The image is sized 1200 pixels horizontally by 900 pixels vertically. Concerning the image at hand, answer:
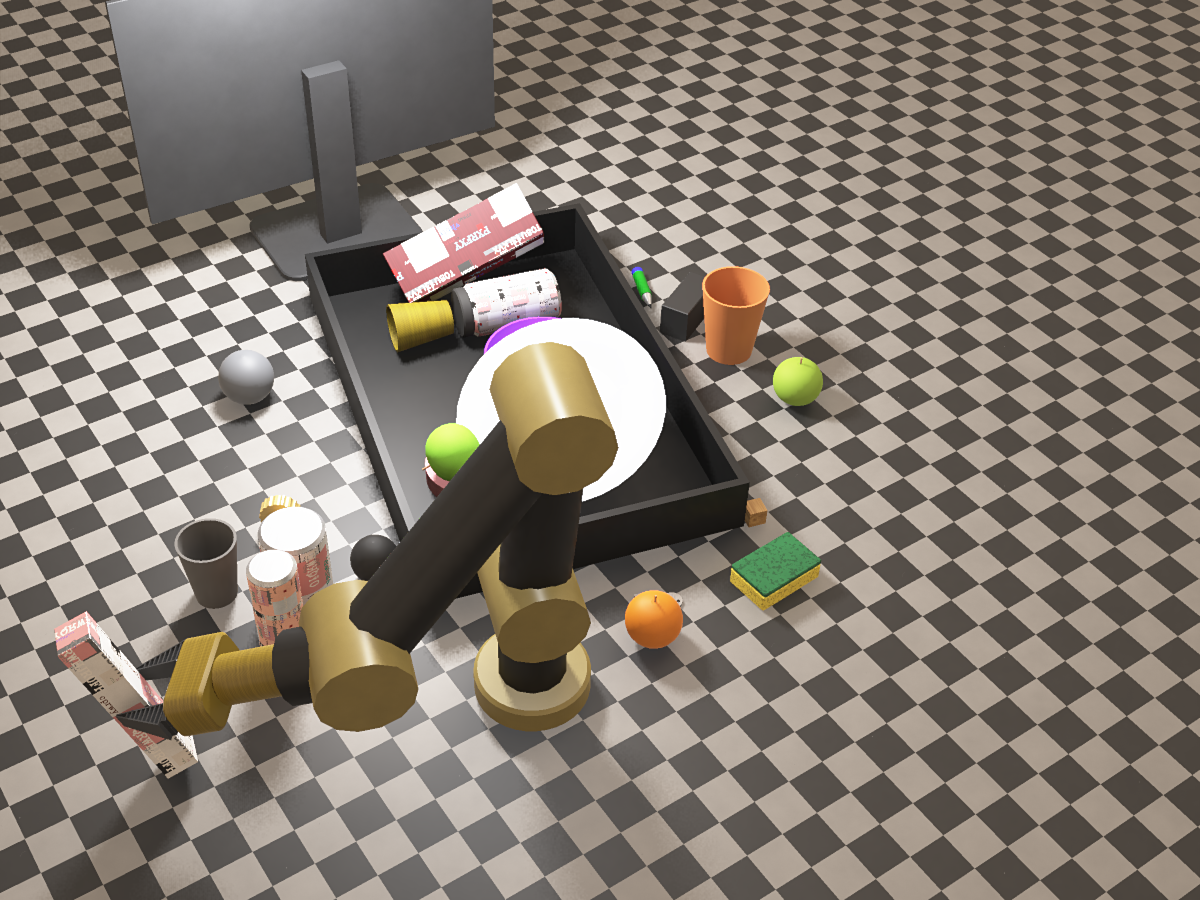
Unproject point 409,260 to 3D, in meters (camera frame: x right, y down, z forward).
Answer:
(-0.256, -0.255, 2.088)

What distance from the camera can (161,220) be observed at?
211.6 centimetres

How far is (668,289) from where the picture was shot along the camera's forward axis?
2.215 meters

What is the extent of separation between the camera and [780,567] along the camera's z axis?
1.794 metres

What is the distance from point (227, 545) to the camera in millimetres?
1756

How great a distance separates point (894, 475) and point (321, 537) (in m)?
0.724

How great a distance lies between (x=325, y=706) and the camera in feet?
4.650

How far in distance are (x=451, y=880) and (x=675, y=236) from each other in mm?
1110

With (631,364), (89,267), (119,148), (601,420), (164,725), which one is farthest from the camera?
(119,148)

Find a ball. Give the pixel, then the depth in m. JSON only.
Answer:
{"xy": [246, 377], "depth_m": 1.964}

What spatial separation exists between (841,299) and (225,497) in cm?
90.3

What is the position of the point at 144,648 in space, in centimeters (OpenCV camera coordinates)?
(-50.4, 22.0, 171.9)

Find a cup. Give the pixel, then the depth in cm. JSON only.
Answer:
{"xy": [733, 312], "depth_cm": 202.1}

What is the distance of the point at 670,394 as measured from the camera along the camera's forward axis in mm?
2003

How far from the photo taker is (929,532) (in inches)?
74.10

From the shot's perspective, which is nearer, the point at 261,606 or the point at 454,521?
the point at 454,521

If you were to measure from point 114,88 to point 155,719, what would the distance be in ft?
4.696

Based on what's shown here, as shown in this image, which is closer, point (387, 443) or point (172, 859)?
point (172, 859)

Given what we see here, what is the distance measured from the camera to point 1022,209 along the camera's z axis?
2385 millimetres
